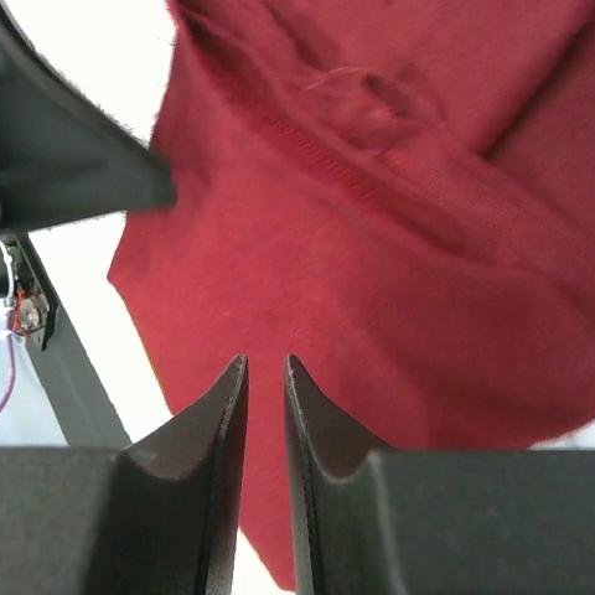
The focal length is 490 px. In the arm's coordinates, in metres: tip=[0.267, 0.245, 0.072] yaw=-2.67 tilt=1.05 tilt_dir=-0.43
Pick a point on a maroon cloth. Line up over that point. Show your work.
Maroon cloth: at (422, 207)
Spot straight below the gripper: (362, 343)
Gap right in the picture ≈ 0.022 m
Gap up in the picture ≈ 0.048 m
Picture right, in the arm's axes = (cos(yaw), sin(yaw)) = (cos(-2.67), sin(-2.67)) = (-0.891, -0.454)
Picture up, in the arm's axes = (-sin(yaw), cos(yaw)) = (0.454, -0.891)
Move = gap right × picture right + gap up × picture up = 0.022 × (-0.891, -0.454) + 0.048 × (0.454, -0.891) = (0.002, -0.053) m
Target = tip + move = (0.267, 0.245) + (0.002, -0.053) = (0.269, 0.192) m
Distance to move = √(0.002² + (-0.053)²) = 0.053 m
Lined up already (within 0.02 m)? 0.053 ≥ 0.02, so no
